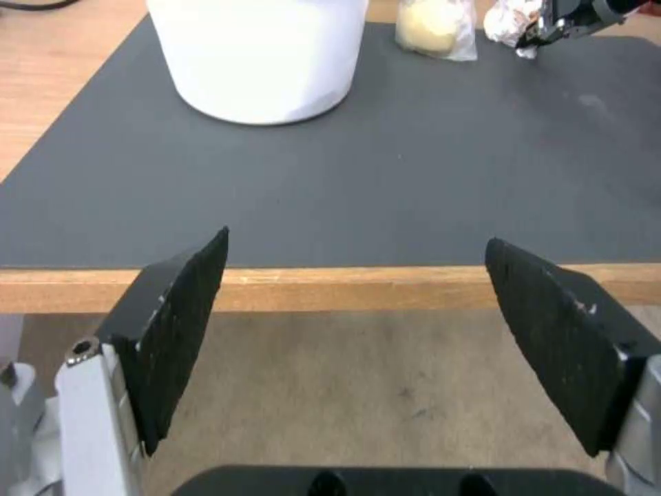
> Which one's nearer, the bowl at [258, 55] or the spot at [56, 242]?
The spot at [56, 242]
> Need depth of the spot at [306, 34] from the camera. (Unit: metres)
Approximately 0.265 meters
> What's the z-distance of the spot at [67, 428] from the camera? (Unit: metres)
Approximately 0.064 meters
